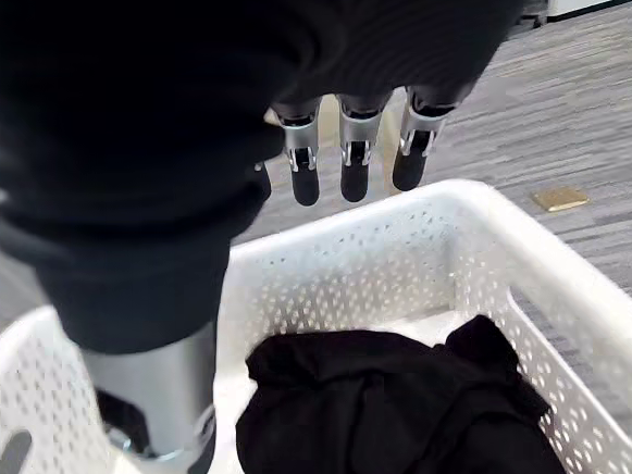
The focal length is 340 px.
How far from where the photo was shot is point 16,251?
57mm

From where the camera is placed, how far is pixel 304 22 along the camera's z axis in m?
0.054

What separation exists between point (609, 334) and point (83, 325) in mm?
193

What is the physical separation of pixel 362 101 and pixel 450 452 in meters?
0.210

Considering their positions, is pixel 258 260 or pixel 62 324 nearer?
pixel 62 324

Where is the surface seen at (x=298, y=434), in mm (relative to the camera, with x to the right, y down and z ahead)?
(-13, 142, 243)

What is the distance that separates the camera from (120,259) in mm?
59

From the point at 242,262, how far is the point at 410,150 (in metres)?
0.178

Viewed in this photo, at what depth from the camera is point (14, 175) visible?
0.164 feet

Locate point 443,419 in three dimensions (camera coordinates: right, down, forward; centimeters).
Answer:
(8.2, 11.8, 22.4)

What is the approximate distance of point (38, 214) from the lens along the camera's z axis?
0.176ft

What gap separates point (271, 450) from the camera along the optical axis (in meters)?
0.239

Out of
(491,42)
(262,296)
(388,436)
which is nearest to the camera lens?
(491,42)

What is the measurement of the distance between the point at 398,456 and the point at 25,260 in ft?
0.765

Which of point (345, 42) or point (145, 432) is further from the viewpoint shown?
point (145, 432)

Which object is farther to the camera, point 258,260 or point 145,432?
point 258,260

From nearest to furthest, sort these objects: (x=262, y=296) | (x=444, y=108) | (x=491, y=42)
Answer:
(x=491, y=42)
(x=444, y=108)
(x=262, y=296)

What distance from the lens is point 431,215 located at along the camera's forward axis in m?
0.294

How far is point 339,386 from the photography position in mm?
257

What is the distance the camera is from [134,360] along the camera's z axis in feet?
0.265

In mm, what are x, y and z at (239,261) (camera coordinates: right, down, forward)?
(-66, 21, 292)
